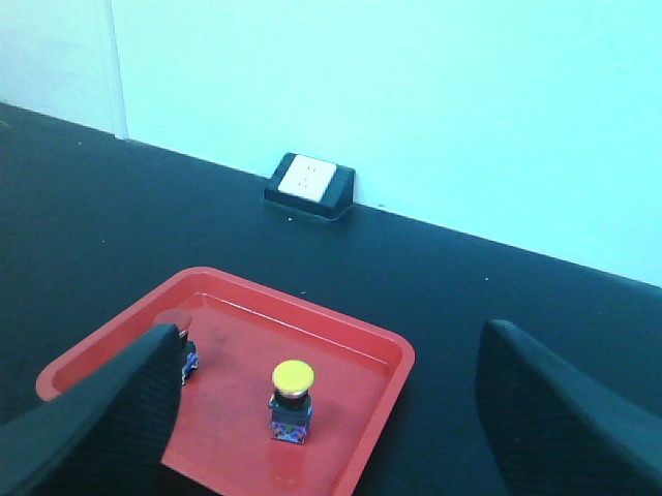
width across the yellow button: 1.5 inches
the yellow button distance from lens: 18.7 inches
